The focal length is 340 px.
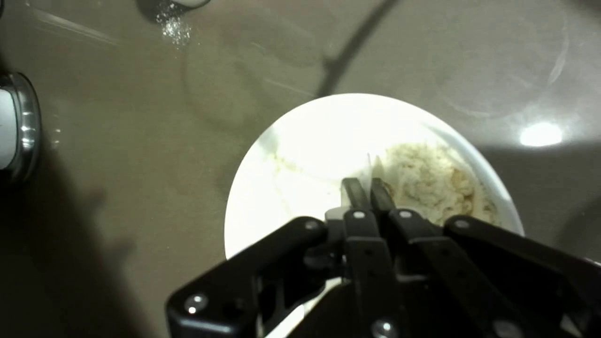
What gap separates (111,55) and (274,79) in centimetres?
23.9

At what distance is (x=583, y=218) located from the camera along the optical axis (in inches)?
7.12

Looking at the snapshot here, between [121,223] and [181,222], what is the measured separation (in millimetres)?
103

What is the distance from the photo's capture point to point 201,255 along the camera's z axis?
33.0 cm

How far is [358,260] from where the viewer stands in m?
0.095

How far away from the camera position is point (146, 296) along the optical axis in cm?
37.6

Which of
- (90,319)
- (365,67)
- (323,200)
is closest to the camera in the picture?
(323,200)

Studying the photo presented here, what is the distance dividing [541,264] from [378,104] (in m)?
0.096

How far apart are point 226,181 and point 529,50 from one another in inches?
9.52

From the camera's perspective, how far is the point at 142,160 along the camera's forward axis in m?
0.374

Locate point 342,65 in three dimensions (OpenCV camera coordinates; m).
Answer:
(0.028, -0.076, 0.249)

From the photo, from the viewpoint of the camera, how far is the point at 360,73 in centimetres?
24.2

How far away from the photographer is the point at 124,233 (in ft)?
1.290

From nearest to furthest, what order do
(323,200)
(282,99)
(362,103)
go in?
(362,103), (323,200), (282,99)

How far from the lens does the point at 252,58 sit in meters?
0.292

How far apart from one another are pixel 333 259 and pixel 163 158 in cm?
28.3

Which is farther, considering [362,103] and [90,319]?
[90,319]

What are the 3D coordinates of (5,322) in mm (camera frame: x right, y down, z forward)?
(-462, 238, 537)

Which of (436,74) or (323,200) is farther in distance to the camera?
(436,74)

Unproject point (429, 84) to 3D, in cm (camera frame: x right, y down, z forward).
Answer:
(8.0, -5.4, 21.9)

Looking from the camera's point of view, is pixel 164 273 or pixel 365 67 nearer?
pixel 365 67

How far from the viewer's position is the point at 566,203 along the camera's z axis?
18.4cm

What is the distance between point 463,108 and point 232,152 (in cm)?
18.9
